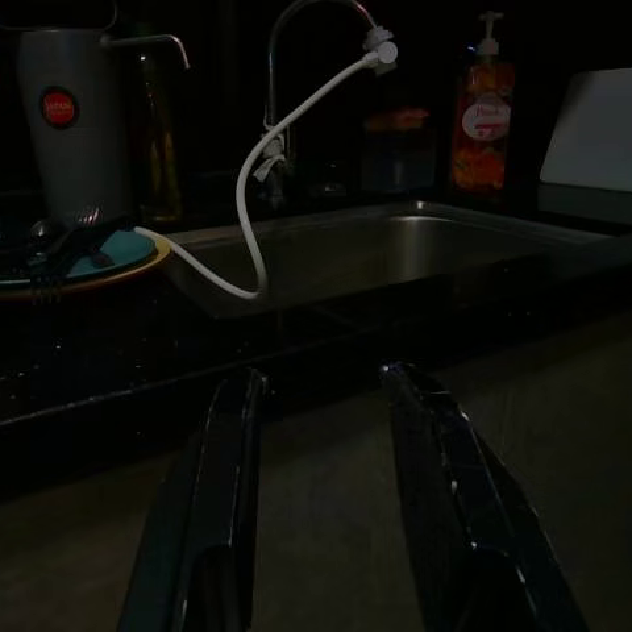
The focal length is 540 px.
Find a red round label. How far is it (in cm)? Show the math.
Position in the image: (59, 105)
Opposite edges: (41, 107), (77, 107)
Size in the image = 77 - 41 = 36 px
Physical size: about 4.0 cm
Distance from the camera = focal length * physical size / size in the image = 540 * 4.0 / 36 = 60.0 cm
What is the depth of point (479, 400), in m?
0.479
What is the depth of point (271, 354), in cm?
33.6
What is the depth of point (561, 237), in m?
0.708
